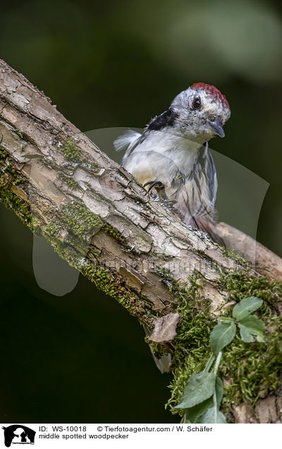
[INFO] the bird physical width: 63 millimetres
